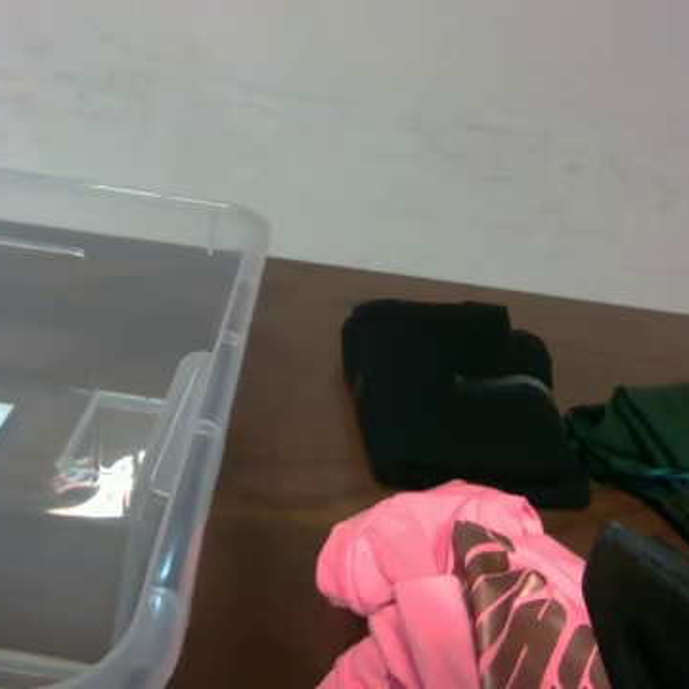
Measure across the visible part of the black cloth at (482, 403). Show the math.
Actual span ≈ 12.2 cm
Edges: (356, 403), (552, 403)
Apparent span = 552 − 356 = 196 px
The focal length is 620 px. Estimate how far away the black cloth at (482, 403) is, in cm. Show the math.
Depth = focal length × actual span / apparent span = 620 × 12.2 / 196 = 38.6 cm
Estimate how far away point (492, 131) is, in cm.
54.8
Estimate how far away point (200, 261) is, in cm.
34.3
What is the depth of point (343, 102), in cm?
53.8
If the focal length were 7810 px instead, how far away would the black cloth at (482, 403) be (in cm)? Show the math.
Depth = focal length × actual span / apparent span = 7810 × 12.2 / 196 = 486.1 cm
